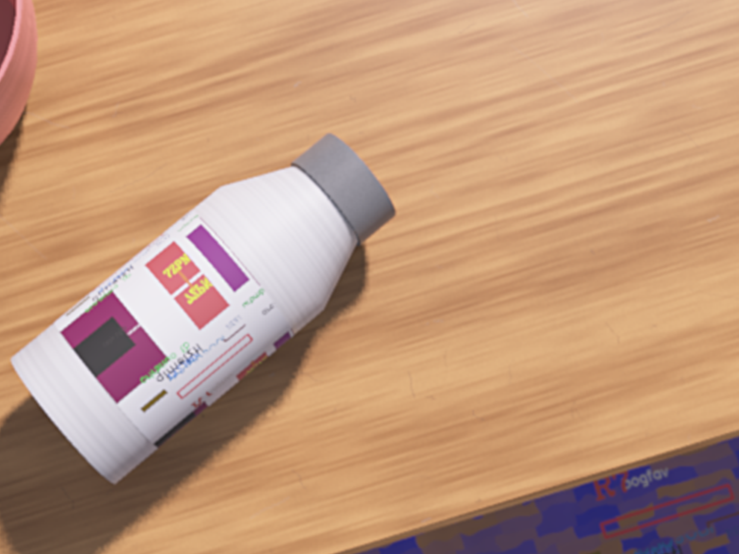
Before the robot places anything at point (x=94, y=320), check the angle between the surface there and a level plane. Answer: 37°
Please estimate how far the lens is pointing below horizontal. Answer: 81°
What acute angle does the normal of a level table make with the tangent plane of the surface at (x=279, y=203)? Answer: 60°
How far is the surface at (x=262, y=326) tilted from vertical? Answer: 43°
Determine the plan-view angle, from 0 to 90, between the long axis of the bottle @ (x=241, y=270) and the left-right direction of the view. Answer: 41°
